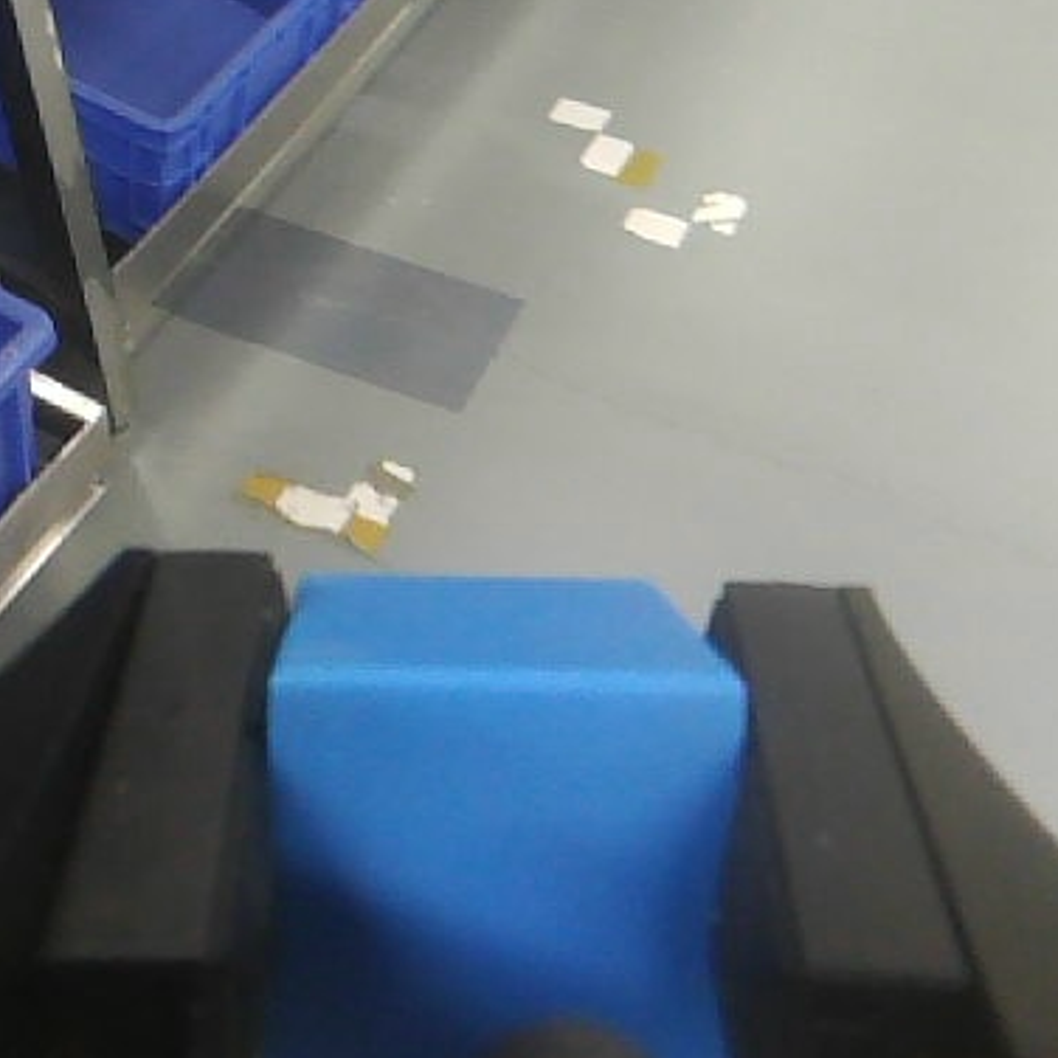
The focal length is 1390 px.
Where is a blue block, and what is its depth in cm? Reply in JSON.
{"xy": [505, 755], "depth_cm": 10.2}
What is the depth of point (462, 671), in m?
0.101
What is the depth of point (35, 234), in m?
1.171
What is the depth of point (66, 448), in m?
1.042
